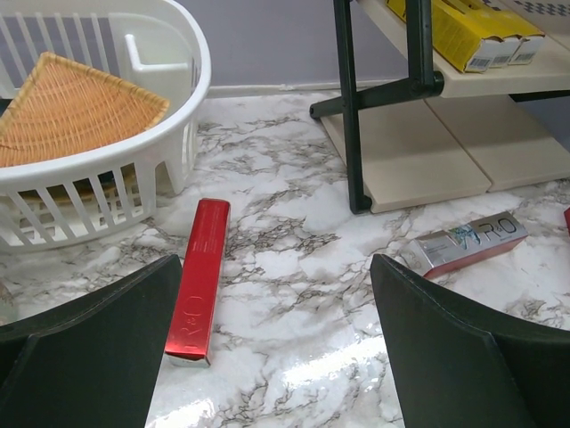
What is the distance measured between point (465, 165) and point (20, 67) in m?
0.710

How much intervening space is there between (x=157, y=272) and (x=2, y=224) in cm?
32.4

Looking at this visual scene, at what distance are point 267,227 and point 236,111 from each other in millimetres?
251

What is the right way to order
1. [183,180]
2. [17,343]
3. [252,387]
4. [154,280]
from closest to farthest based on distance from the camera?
[17,343], [154,280], [252,387], [183,180]

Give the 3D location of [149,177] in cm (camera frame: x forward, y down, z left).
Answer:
(38.6, -4.5, 15.3)

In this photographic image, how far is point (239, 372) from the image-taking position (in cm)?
37.2

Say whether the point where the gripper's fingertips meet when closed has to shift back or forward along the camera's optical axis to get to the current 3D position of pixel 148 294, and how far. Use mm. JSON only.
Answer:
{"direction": "back", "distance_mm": 33}

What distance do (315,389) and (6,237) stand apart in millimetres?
366

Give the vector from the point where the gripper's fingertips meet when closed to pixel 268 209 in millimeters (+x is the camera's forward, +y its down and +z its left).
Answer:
(354, -32, 21)

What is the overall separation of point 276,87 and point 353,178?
0.949ft

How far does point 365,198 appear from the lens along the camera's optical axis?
513 mm

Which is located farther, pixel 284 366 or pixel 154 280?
pixel 284 366

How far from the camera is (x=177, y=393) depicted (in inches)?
13.76

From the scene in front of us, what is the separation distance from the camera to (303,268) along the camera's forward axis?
0.457 metres

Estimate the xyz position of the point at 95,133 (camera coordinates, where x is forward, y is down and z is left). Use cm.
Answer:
(44.8, -11.0, 24.8)

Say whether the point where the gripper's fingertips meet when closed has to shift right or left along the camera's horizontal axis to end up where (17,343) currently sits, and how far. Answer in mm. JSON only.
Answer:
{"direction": "left", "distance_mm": 41}

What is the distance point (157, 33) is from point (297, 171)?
29.2cm

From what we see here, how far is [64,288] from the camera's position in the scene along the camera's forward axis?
0.389m

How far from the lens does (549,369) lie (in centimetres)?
4.9

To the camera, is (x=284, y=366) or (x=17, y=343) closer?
(x=17, y=343)

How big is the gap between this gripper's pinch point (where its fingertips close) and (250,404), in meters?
0.271

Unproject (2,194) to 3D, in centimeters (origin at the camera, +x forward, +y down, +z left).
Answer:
(31.4, -2.1, 26.0)

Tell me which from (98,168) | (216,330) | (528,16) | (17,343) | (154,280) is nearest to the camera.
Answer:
(17,343)

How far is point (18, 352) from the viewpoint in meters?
0.061

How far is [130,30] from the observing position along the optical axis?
509mm

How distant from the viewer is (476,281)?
19.42 inches
